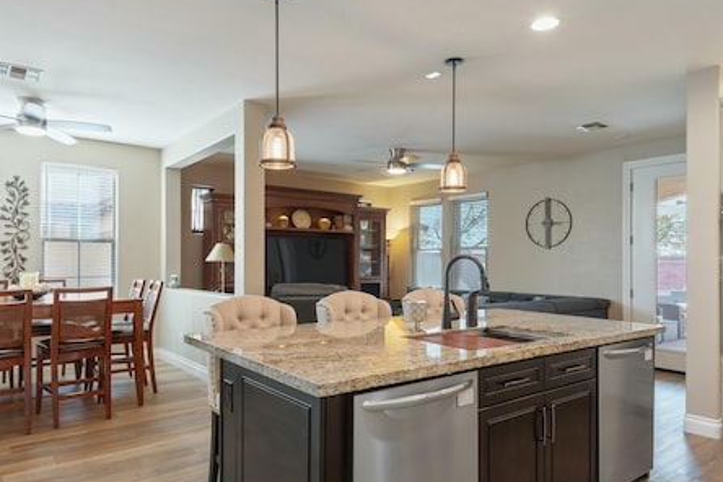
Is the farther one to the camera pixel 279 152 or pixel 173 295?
pixel 173 295

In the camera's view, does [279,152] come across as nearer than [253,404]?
No

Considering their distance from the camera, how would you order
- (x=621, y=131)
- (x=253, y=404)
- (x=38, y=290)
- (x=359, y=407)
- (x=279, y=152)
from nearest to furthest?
(x=359, y=407), (x=253, y=404), (x=279, y=152), (x=38, y=290), (x=621, y=131)

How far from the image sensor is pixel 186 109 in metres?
4.92

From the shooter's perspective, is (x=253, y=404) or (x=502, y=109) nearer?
(x=253, y=404)

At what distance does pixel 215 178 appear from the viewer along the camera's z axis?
24.7ft

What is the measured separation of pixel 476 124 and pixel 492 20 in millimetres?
2389

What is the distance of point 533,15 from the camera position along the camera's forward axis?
2971 millimetres

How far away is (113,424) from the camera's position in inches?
154

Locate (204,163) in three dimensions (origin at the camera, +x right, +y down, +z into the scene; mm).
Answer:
(-2248, -1103, 7430)

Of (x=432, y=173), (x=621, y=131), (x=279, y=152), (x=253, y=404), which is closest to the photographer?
(x=253, y=404)

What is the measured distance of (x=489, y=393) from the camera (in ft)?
6.68

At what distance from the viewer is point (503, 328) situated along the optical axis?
285 cm

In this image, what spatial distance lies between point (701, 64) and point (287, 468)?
3848 mm

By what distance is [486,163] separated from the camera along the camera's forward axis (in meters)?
7.43

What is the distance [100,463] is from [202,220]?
4.39m

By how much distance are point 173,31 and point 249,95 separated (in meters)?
1.26

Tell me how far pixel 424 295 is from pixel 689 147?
2.26m

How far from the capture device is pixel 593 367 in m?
2.53

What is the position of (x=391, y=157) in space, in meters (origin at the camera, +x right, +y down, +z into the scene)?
(0.38, -1.04, 6.45)

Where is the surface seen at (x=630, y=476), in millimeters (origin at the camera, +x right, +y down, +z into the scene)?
(1445, 1263, 2747)

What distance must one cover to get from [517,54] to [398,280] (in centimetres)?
628

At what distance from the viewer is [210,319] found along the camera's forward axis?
8.98ft
